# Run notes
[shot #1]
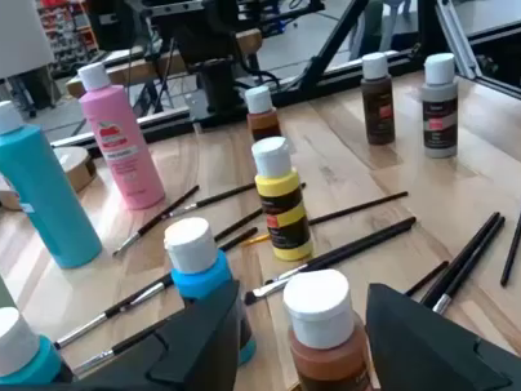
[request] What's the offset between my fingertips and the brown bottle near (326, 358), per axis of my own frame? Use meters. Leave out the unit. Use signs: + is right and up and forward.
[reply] (0.01, -0.05, 0.05)
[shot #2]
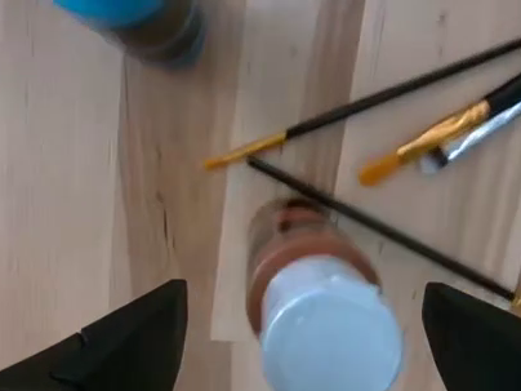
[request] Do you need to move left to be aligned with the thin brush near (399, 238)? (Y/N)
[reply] N
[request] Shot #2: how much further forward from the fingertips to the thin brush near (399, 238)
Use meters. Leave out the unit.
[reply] 0.07
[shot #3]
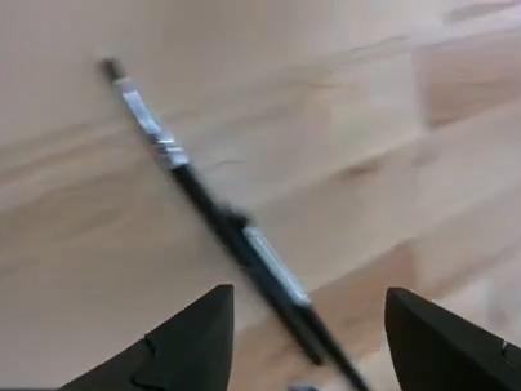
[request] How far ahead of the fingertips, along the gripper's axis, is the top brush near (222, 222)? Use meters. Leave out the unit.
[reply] 0.05
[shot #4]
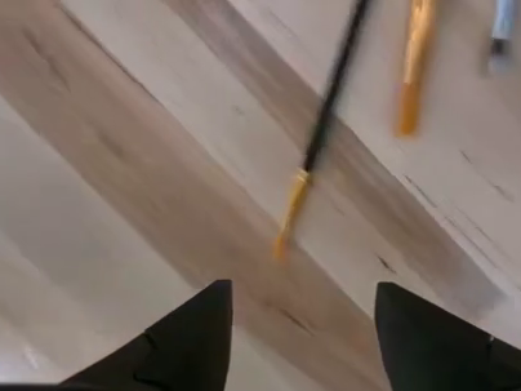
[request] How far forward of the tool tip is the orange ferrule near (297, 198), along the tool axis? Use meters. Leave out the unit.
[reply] 0.06
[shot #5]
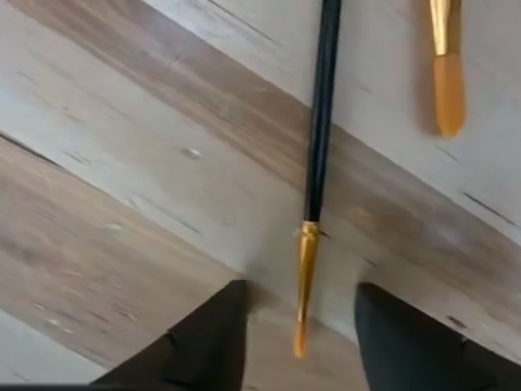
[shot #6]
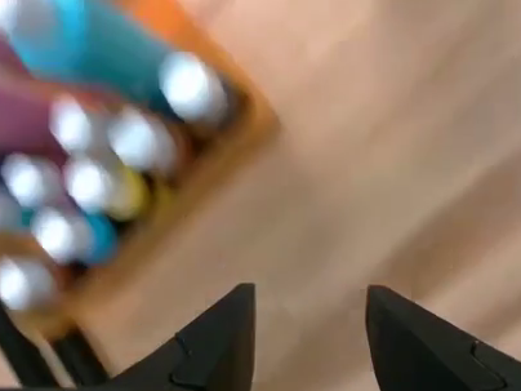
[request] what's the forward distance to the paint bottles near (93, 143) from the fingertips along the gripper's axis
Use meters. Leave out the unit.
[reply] 0.16
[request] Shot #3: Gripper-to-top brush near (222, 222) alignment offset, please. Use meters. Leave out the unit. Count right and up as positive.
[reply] (-0.03, 0.01)
